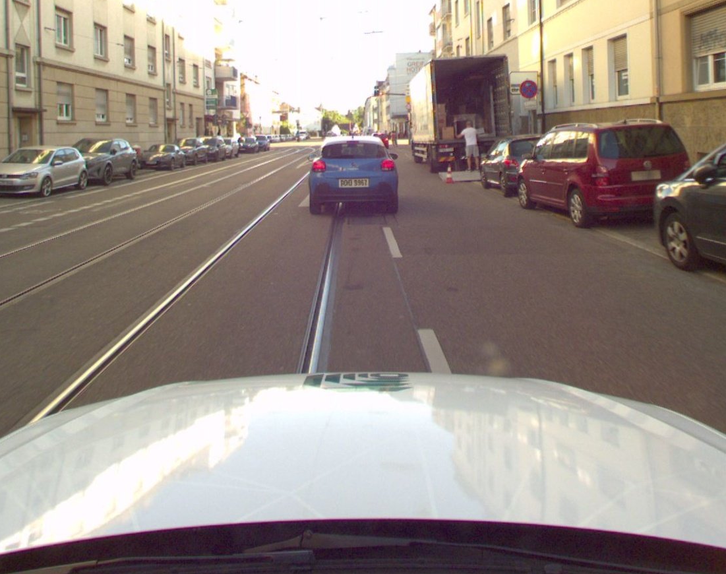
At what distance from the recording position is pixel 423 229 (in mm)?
9892

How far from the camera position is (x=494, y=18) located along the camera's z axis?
30.5 m

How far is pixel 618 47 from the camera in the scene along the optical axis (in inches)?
683

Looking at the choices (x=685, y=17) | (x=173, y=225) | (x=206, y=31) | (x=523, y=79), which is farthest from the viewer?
(x=206, y=31)

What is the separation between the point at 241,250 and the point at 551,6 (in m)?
18.4

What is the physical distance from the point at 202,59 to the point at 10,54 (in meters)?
30.9

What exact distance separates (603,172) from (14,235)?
371 inches

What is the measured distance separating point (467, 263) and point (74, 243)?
5.74 metres

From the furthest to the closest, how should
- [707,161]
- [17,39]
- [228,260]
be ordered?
[17,39] → [228,260] → [707,161]

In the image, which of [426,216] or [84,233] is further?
[426,216]

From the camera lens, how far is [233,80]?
5912 centimetres

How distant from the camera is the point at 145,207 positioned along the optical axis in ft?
45.8

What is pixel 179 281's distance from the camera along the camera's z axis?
7.02m

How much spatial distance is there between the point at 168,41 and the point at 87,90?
14883 mm

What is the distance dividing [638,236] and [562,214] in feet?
8.61

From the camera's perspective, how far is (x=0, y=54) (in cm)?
2126

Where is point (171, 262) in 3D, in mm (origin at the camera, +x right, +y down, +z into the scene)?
(-2341, -314, 7857)

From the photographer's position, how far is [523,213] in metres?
11.8

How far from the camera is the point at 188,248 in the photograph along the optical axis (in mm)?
8756

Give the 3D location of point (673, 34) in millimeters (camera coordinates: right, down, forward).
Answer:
(7118, -5633, 13934)

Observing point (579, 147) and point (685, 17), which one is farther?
point (685, 17)

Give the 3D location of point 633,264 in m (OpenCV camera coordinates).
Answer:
(3.02, -0.28, 7.41)

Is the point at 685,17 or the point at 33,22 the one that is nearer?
the point at 685,17
